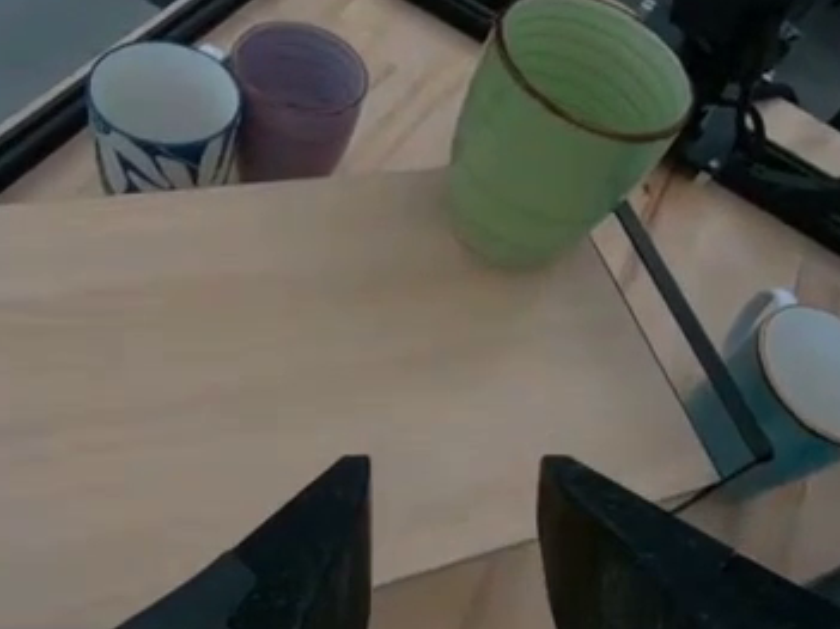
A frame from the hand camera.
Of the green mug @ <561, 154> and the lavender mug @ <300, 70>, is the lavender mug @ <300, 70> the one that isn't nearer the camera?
Yes
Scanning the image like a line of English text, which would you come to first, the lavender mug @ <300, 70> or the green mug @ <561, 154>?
The lavender mug
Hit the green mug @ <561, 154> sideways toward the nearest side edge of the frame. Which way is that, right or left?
Right
